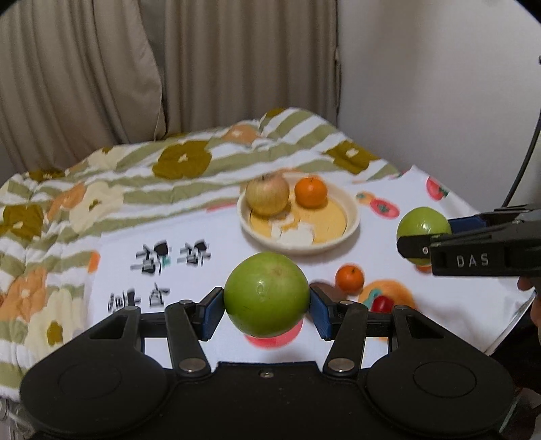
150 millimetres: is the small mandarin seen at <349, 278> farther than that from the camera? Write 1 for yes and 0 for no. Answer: 1
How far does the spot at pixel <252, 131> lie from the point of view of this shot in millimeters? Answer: 1190 millimetres.
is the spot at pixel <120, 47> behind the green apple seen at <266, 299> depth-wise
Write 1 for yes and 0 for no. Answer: 1
